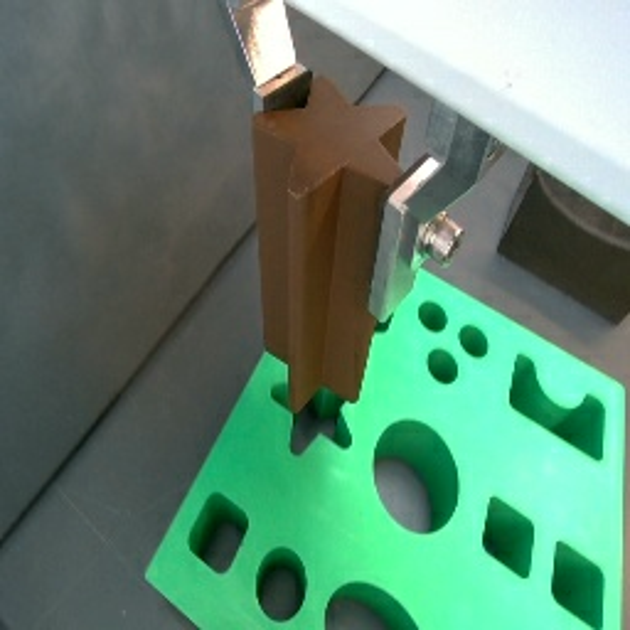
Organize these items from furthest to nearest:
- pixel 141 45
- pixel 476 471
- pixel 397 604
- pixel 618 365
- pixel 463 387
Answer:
1. pixel 618 365
2. pixel 141 45
3. pixel 463 387
4. pixel 476 471
5. pixel 397 604

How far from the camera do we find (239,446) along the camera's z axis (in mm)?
233

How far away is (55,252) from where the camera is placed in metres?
0.262

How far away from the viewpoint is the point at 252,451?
0.763 ft

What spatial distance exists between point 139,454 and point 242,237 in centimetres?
17.2

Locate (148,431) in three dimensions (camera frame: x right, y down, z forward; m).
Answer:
(-0.117, 0.063, 0.284)

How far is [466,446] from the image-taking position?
243mm

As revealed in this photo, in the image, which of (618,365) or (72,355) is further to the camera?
(618,365)

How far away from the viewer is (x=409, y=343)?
27.4 centimetres

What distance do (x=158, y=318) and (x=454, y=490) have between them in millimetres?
238

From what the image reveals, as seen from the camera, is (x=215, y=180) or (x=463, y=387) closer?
(x=463, y=387)

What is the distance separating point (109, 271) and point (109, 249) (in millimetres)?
12

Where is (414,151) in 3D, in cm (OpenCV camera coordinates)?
(12.7, -14.9, 45.7)

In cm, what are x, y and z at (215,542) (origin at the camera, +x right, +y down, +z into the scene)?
(-6.0, 11.1, 25.1)

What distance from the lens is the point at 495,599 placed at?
8.10 inches

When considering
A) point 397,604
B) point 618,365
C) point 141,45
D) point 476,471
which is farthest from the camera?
point 618,365

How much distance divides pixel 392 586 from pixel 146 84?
318 millimetres

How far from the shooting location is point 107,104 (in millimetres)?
285

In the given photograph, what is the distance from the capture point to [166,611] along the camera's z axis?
23.5 cm

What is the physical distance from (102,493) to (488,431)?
262mm

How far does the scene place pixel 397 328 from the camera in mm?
279

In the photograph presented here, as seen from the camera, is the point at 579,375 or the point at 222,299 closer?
the point at 579,375

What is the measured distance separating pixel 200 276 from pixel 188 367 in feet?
0.210
